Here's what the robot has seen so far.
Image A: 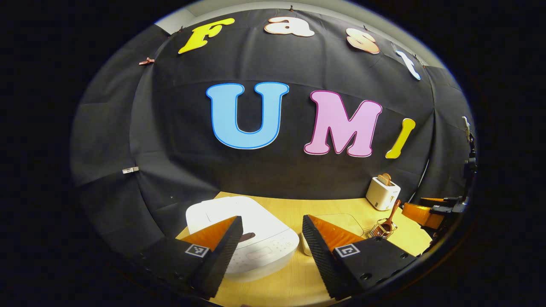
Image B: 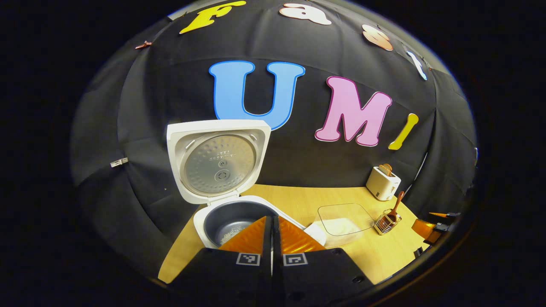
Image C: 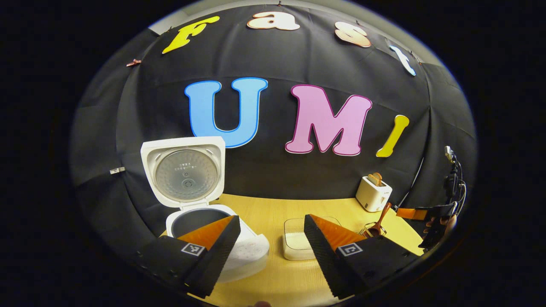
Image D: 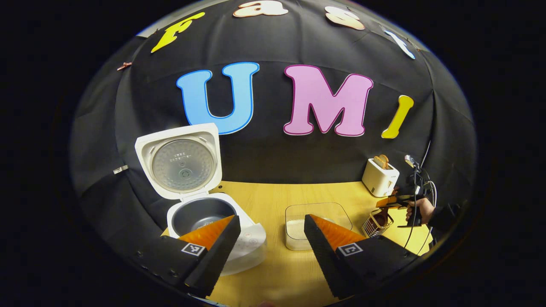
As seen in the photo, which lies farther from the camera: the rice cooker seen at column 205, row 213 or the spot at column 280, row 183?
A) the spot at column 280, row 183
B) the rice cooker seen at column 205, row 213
A) the spot at column 280, row 183
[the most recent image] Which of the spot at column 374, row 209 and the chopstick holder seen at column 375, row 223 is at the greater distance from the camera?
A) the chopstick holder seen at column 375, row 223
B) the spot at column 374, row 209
B) the spot at column 374, row 209
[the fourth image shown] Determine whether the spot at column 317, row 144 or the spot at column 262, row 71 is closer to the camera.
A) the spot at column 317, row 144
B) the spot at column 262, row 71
B) the spot at column 262, row 71
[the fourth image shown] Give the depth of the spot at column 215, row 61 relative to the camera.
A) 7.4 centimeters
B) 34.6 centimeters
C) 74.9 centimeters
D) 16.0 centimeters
B) 34.6 centimeters
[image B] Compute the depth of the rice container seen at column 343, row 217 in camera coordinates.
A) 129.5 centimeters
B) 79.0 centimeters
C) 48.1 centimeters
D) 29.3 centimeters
C) 48.1 centimeters
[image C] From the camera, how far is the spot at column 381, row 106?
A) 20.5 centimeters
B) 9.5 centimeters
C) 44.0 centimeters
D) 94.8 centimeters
C) 44.0 centimeters
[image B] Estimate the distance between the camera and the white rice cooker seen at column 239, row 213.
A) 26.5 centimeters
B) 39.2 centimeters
B) 39.2 centimeters
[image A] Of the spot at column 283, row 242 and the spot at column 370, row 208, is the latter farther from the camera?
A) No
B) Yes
B) Yes
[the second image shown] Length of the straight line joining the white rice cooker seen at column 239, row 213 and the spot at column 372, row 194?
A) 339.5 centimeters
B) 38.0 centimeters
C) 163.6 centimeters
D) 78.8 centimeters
D) 78.8 centimeters
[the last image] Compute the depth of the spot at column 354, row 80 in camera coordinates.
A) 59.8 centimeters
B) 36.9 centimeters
B) 36.9 centimeters
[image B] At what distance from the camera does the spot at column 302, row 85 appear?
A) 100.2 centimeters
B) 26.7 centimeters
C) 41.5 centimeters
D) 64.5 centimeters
C) 41.5 centimeters
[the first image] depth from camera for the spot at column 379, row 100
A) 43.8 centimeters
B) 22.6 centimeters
A) 43.8 centimeters
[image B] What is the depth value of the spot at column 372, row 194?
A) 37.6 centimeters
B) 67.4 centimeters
B) 67.4 centimeters
